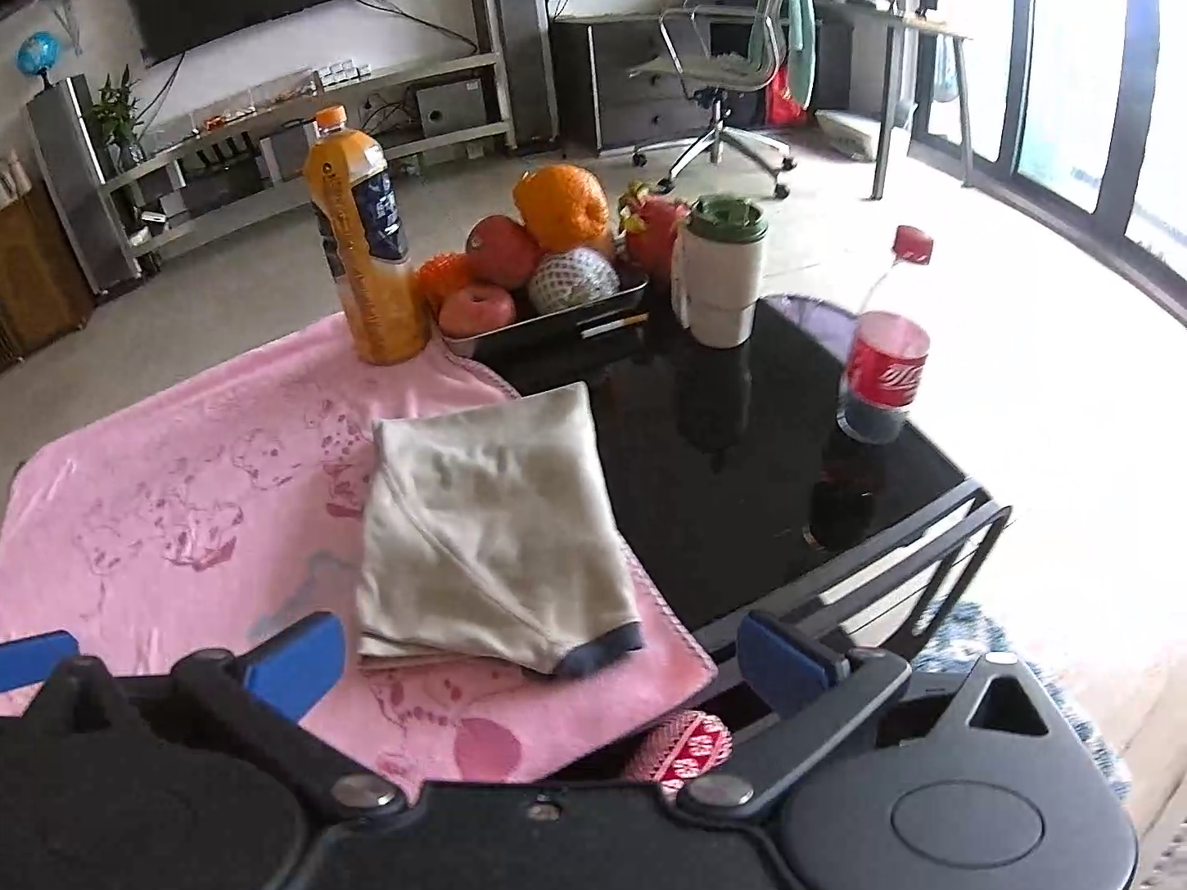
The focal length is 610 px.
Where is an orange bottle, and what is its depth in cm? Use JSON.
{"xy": [366, 244], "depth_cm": 57.0}
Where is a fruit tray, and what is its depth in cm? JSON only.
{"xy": [530, 333], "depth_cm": 64.2}
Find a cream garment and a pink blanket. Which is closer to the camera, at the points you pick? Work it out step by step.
Cream garment: pixel (493, 550), depth ~ 44.1 cm
Pink blanket: pixel (197, 518), depth ~ 53.6 cm
Comparison: 44.1 < 53.6
Closer: cream garment
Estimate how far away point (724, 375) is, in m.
0.597
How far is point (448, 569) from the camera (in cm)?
43.3
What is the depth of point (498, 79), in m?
2.028
